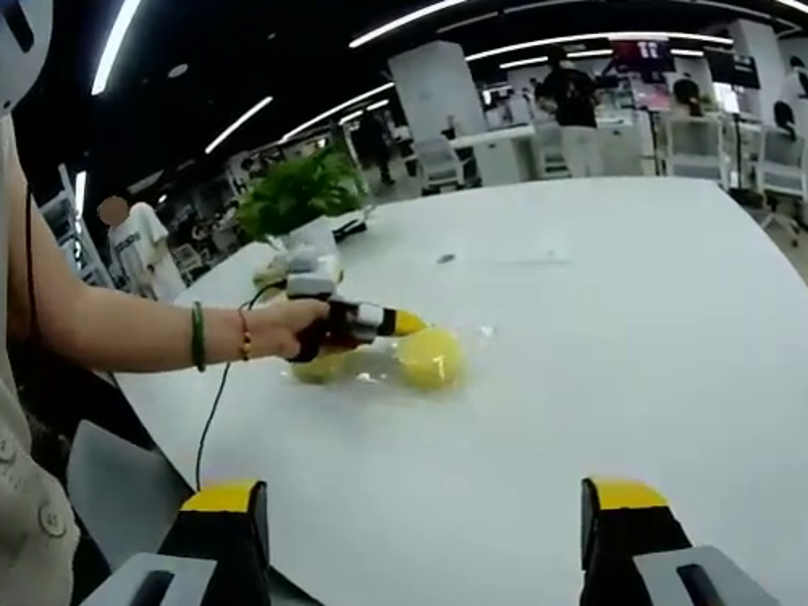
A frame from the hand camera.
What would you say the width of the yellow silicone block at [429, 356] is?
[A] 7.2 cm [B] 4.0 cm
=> A
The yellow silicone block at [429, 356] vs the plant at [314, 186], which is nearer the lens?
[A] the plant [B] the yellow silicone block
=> B
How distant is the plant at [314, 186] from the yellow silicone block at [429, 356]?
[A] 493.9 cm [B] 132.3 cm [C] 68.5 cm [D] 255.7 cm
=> C
